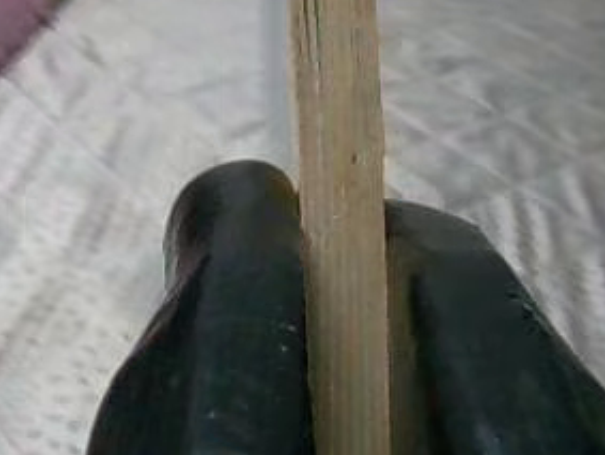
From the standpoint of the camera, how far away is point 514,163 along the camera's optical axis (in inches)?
32.17

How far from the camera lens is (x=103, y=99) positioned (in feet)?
2.79

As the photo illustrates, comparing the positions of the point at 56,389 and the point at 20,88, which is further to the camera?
the point at 20,88

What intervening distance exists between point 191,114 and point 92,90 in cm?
10.9

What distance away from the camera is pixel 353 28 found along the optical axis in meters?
0.09

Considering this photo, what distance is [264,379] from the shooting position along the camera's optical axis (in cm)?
6.2

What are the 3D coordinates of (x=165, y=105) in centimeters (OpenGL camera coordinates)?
(-13.7, 12.1, -85.2)

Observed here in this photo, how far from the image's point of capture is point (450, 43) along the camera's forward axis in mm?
1017

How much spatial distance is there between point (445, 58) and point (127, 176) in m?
0.42

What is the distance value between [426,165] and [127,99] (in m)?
0.30

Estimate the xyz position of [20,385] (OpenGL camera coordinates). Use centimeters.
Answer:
(-18.2, -10.1, -56.0)

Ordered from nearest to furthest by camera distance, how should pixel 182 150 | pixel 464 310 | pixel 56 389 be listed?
pixel 464 310 → pixel 56 389 → pixel 182 150

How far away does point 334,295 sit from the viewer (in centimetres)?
7.7

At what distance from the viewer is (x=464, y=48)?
1.01m

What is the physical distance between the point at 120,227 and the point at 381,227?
63.3cm

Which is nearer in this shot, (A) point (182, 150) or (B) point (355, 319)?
(B) point (355, 319)

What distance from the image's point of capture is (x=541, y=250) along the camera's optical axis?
0.72 meters

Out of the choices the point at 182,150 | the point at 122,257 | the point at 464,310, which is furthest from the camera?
the point at 182,150

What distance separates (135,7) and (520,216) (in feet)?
1.76

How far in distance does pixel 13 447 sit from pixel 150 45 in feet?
1.78

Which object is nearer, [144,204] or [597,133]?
[144,204]

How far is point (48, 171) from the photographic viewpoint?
748mm

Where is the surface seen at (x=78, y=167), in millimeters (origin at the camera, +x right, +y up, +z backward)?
(-198, 53, -754)
